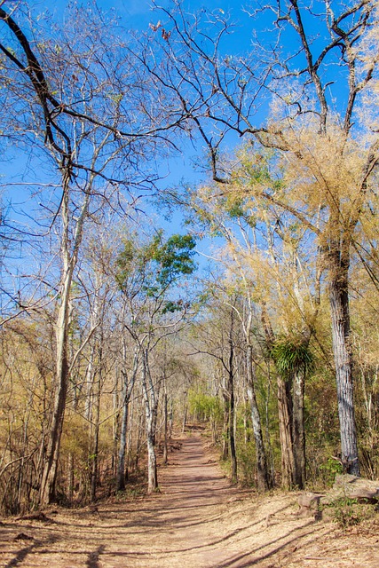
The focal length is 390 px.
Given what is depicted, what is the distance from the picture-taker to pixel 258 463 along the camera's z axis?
37.9ft

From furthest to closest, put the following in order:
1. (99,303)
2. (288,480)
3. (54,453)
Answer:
(99,303) → (288,480) → (54,453)

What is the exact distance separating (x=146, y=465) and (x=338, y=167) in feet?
75.6

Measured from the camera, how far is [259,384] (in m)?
19.9

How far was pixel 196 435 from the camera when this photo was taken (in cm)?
4909

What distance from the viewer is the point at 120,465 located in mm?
14133

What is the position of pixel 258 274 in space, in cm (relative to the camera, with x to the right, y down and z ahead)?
(178, -24, 1014)

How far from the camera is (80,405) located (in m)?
19.2

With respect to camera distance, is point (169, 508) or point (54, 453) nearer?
point (54, 453)

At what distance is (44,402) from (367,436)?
32.2 ft

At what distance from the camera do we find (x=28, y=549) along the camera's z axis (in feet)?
17.0

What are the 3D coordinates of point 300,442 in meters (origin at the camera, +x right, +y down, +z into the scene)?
(2.85, 4.07, 10.11)

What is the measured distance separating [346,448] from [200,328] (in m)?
10.6

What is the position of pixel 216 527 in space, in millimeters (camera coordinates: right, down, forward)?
(568, 5193, 8383)

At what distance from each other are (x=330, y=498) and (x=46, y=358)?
9014mm

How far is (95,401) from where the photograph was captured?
15.9m

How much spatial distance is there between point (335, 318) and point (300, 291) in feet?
8.39

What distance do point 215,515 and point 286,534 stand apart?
13.8 ft

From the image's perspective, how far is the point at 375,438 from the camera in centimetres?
1177

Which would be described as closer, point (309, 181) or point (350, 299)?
point (309, 181)

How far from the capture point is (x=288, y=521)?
6.83 m

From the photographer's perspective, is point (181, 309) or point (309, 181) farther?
point (181, 309)

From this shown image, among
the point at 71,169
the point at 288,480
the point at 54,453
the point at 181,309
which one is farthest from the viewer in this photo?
the point at 181,309
